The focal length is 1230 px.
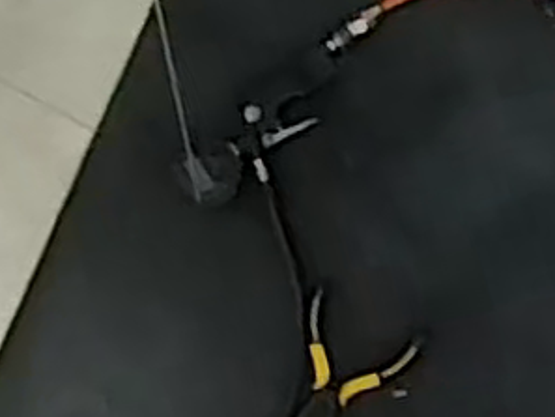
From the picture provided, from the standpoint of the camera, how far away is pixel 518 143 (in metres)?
1.196

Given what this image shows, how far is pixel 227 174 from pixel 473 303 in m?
0.269

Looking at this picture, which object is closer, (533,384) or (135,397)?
(533,384)

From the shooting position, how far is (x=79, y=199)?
128.4 centimetres

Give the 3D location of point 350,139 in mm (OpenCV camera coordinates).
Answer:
(71, -67, 1193)

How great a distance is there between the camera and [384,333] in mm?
1172

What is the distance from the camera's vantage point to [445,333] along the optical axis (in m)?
1.173

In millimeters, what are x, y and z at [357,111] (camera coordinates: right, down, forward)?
(78, -95, 1195)

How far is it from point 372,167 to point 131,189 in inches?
10.29

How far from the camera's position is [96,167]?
127.8cm

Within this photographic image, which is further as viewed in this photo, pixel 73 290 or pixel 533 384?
pixel 73 290

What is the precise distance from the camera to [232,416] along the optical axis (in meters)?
1.264

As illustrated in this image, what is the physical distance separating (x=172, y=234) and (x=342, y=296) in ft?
0.685

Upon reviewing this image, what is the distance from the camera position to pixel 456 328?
3.854 feet

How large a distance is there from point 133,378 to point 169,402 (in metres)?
0.045

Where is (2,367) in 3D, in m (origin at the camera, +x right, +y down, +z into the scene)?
(-0.284, 0.164, 1.276)

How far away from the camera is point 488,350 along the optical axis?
1.173m

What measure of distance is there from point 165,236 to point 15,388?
8.63 inches

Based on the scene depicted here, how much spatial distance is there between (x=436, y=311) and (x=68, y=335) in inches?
15.26

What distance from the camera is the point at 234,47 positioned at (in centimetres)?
118.2

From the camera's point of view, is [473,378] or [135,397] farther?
[135,397]
